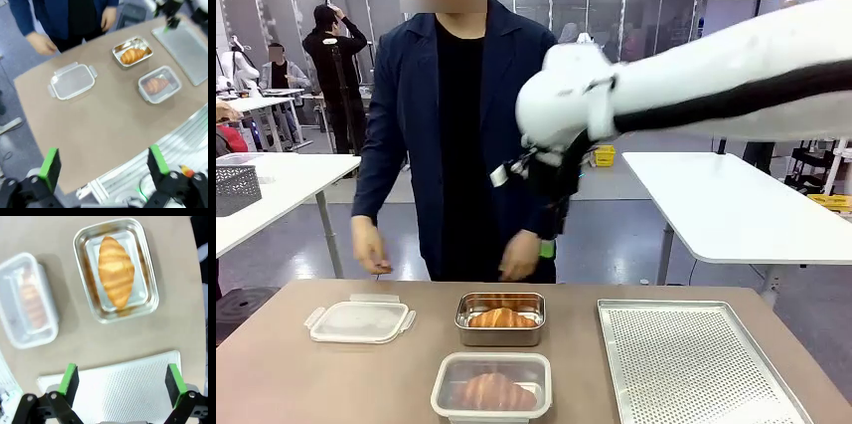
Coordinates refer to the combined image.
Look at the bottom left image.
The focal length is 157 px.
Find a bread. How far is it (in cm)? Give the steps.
Location: (116, 271)
Edges: (98, 273), (134, 273)
Apparent size = 134 − 98 = 36 px
Real size ≈ 6.8 cm
Distance from the camera = focal length × real size / apparent size = 157 × 6.8 / 36 = 29.7 cm
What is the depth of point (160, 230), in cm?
29.1
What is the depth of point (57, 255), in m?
0.30
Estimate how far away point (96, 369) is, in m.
0.39
